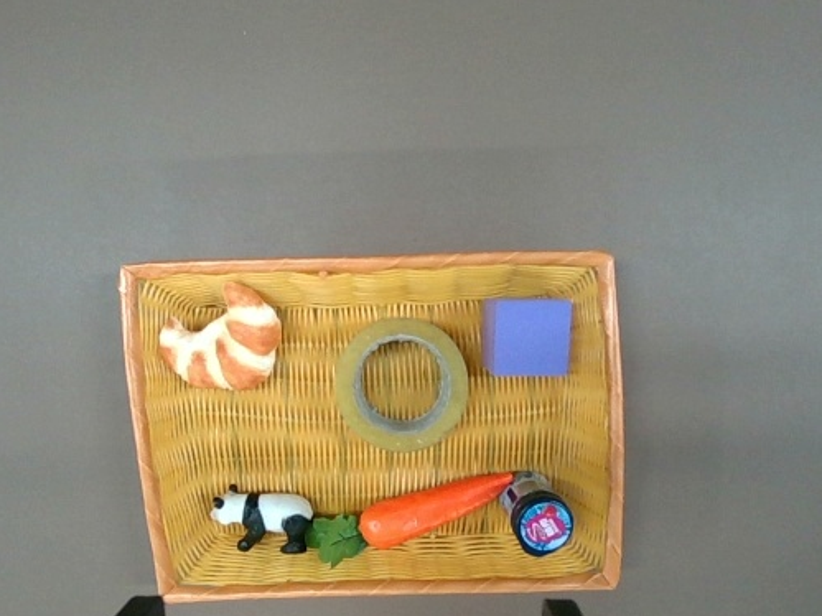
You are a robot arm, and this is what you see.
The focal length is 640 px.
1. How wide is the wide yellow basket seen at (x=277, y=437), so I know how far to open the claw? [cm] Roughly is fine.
About 28 centimetres.
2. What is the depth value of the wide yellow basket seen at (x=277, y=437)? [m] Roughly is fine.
Looks like 0.59 metres.
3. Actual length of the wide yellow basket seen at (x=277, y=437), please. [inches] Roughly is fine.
Roughly 16 inches at its longest.
